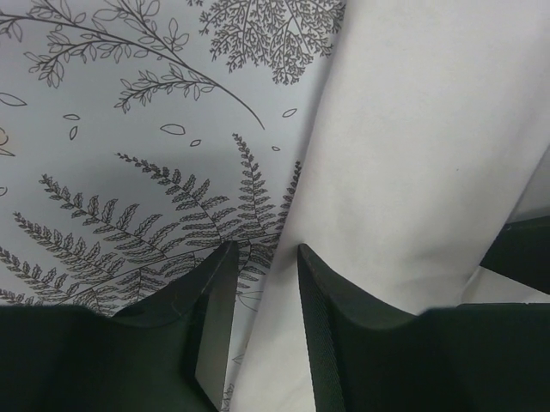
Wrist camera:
**Question:** How far forward is the white cloth at column 430, row 137, measured from the fingertips along where the gripper points? Give it in centimetres. No need to be exact. Digits only.
**Answer:** 3

**Question:** Lateral shift needed to align the end effector with the white cloth at column 430, row 137? Give it in centimetres. No need to be exact.
**Answer:** 7 right

